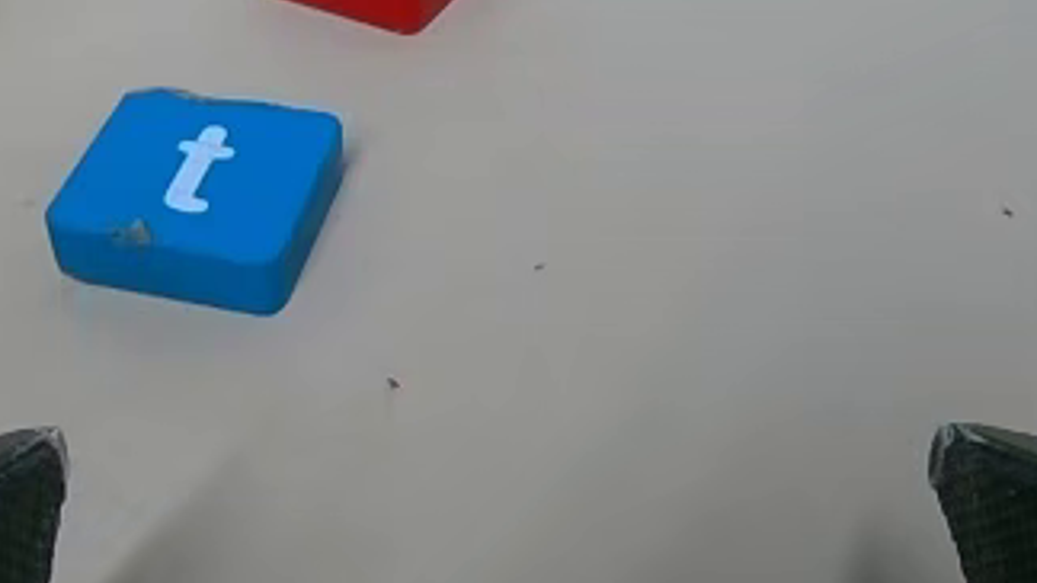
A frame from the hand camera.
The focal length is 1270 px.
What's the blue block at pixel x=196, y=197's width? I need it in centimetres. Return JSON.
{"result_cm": 3.1}
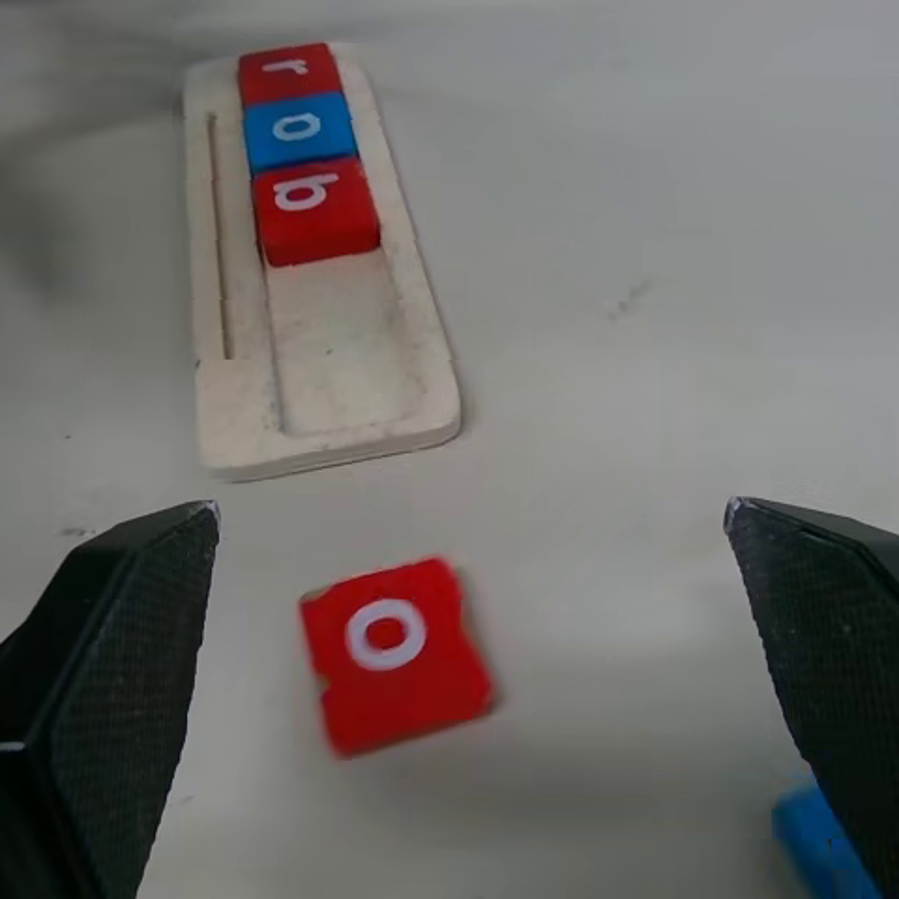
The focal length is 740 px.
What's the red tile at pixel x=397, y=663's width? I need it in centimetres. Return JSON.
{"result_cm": 2.9}
